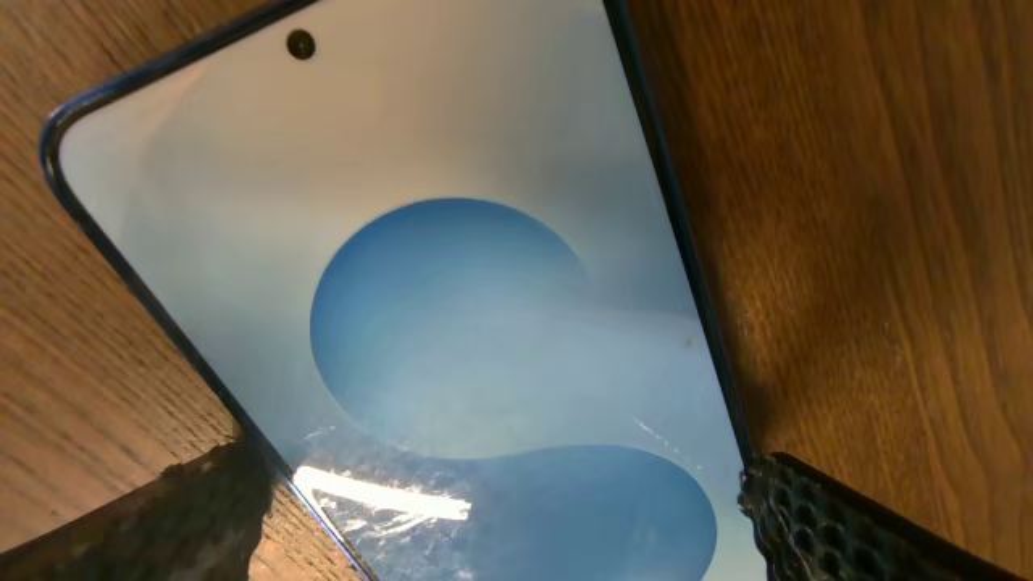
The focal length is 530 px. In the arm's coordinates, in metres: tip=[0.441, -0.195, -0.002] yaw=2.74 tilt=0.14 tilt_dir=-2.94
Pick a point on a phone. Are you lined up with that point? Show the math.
Phone: at (367, 188)
Going straight down, the gripper lands at: (509, 461)
Error right in the image: about -0.022 m
Error up in the image: about 0.052 m
Image right, in the arm's axes = (cos(yaw), sin(yaw)) = (cos(2.74), sin(2.74)) = (-0.920, 0.391)
Image up, in the arm's axes = (-sin(yaw), cos(yaw)) = (-0.391, -0.920)
Move = error right * image right + error up * image up = -0.022 * (-0.920, 0.391) + 0.052 * (-0.391, -0.920) = (0.000, -0.056) m
Target = tip + move = (0.441, -0.195) + (0.000, -0.056) = (0.441, -0.251) m
Length of the move = sqrt(0.000^2 + (-0.056)^2) = 0.056 m
Lined up (within 0.02 m)? 0.056 >= 0.02, so no
